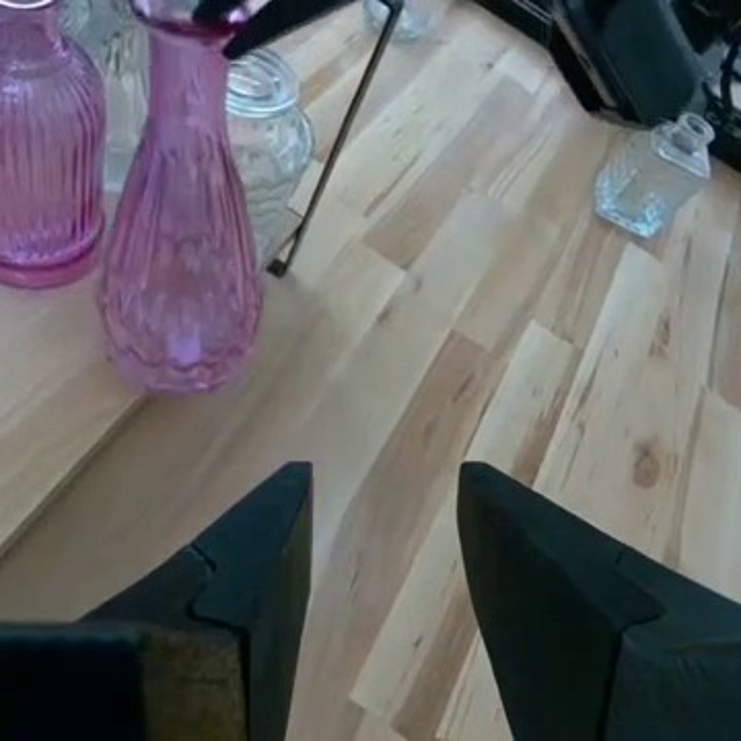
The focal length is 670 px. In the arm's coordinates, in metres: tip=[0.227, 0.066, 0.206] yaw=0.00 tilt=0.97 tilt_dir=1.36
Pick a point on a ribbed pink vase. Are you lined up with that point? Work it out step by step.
Ribbed pink vase: pixel (21, 93)
Where the gripper would land if it went straight down: (209, 695)
Error right in the image ≈ -0.106 m
Error up in the image ≈ 0.170 m
Image right, in the arm's axes = (cos(yaw), sin(yaw)) = (cos(0.00), sin(0.00)) = (1.000, 0.000)
Image up, in the arm's axes = (-sin(yaw), cos(yaw)) = (0.000, 1.000)
Move = error right · image right + error up · image up = -0.106 · (1.000, 0.000) + 0.170 · (0.000, 1.000) = (-0.106, 0.170) m
Target = tip + move = (0.227, 0.066) + (-0.106, 0.170) = (0.121, 0.236) m
Distance to move = √((-0.106)² + 0.170²) = 0.200 m
Lined up (within 0.02 m)? 0.200 ≥ 0.02, so no
